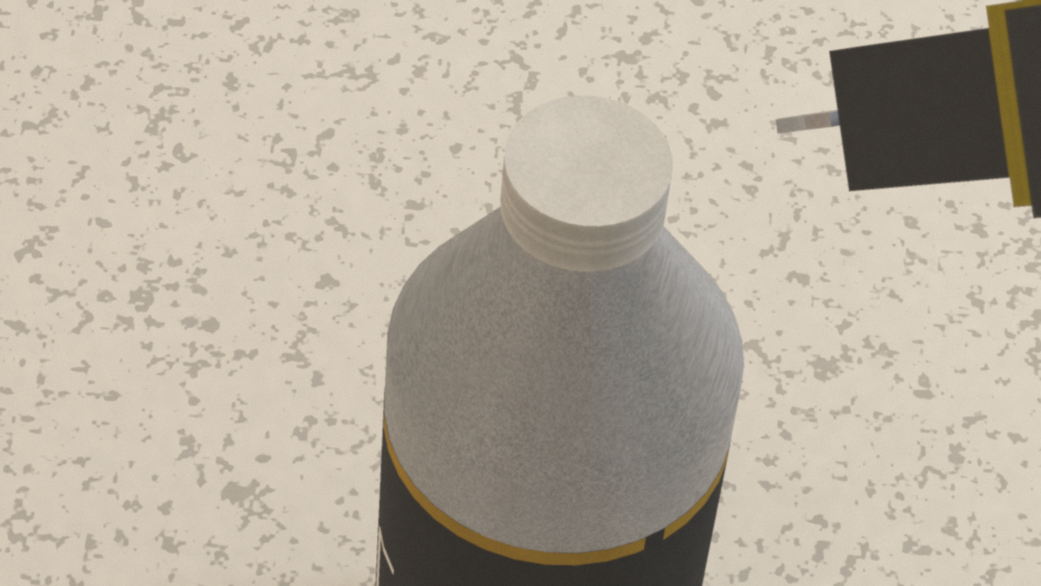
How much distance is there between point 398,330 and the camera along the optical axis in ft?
1.986

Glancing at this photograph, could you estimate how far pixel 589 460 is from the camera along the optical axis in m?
0.586

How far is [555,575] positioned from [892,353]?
19.0cm

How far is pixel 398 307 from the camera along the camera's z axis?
2.003ft

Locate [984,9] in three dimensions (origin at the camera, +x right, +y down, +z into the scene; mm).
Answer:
(123, -75, 847)

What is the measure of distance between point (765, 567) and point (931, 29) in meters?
0.177

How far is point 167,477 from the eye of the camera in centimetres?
74.2

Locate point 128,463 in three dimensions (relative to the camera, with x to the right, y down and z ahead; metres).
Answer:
(-0.091, 0.040, 0.743)

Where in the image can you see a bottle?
[559,376]

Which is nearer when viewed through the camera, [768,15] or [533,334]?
[533,334]

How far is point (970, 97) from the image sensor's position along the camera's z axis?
42.2cm

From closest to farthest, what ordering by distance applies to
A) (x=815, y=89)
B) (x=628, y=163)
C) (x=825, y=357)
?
1. (x=628, y=163)
2. (x=825, y=357)
3. (x=815, y=89)

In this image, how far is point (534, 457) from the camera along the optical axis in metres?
0.586

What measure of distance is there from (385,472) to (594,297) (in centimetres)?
7.8

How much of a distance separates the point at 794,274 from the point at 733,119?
51mm

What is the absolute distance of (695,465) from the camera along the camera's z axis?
0.598m

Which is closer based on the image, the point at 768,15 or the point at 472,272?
the point at 472,272

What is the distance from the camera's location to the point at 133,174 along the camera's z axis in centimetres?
79.6
